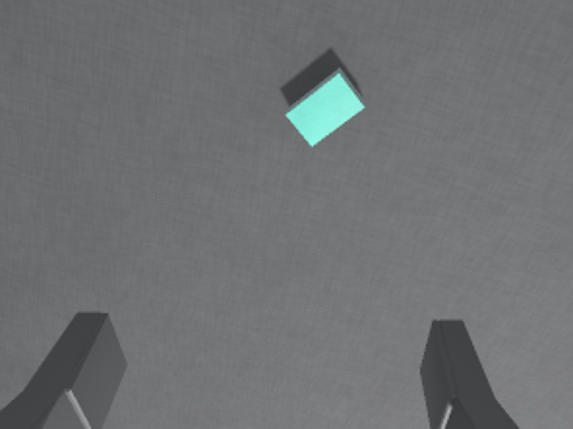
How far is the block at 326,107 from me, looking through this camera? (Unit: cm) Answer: 25.8 centimetres
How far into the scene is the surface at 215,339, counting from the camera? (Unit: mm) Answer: 375 millimetres
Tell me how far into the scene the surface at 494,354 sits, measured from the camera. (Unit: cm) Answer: 34.8 centimetres
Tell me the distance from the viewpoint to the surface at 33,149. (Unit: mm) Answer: 317 millimetres
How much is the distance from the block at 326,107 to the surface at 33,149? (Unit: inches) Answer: 7.7 inches
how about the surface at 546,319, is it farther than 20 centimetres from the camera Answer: yes
